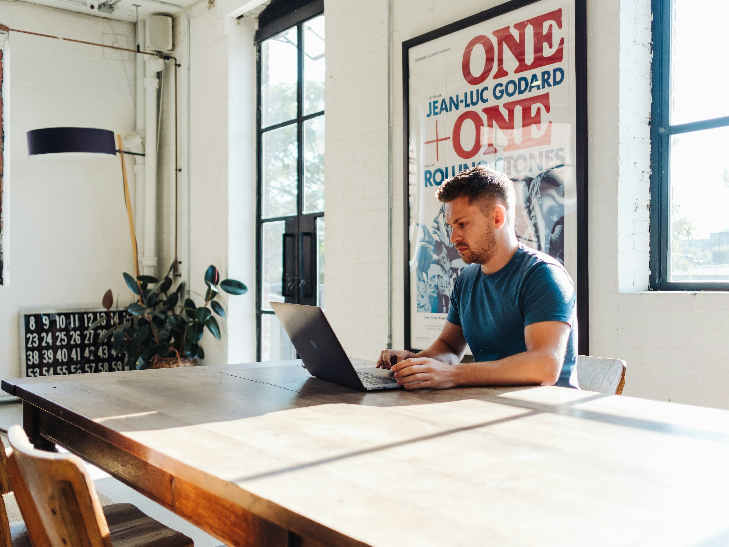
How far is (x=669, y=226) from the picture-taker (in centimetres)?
280

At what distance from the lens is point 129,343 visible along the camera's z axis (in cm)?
563

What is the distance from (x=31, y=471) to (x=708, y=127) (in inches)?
104

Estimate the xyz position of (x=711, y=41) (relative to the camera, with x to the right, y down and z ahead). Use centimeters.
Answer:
(139, -93, 265)

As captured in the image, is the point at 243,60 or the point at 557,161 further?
the point at 243,60

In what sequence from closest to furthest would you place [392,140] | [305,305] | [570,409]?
[570,409], [305,305], [392,140]

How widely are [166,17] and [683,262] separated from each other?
513cm

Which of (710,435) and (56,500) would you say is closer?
(56,500)

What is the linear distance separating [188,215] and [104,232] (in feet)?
3.01

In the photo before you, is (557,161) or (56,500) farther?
(557,161)

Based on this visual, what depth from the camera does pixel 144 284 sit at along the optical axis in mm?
5928

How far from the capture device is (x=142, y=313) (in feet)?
18.1

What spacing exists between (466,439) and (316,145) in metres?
3.89

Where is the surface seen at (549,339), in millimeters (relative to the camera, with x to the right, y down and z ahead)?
(533, 190, 1927)

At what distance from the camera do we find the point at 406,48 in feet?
12.3

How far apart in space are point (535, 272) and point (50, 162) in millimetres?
5249

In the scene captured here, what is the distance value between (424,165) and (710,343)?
1.77m

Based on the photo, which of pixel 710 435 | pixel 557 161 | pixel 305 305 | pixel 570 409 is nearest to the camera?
pixel 710 435

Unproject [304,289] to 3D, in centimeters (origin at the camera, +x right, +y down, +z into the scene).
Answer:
(-44, 12, 497)

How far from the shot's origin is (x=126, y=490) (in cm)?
352

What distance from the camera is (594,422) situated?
1369mm

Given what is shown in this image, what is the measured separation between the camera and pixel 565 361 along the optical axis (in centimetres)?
208

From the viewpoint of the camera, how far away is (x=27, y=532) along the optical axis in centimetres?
170
